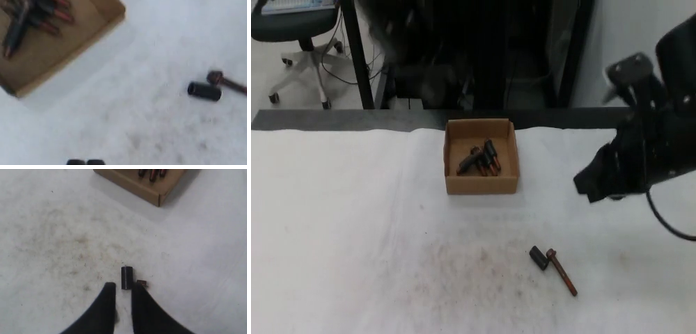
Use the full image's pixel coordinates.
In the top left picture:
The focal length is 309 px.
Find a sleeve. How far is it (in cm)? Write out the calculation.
Position in the image: (204, 90)
Endpoints: (187, 87), (221, 95)
Size in the image = √((221 − 187)² + (95 − 87)²) = 35 px
Actual size ≈ 4.1 cm
Depth = focal length × actual size / size in the image = 309 × 4.1 / 35 = 36.2 cm
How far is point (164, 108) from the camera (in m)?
0.375
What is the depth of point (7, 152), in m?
0.340
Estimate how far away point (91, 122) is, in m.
0.360
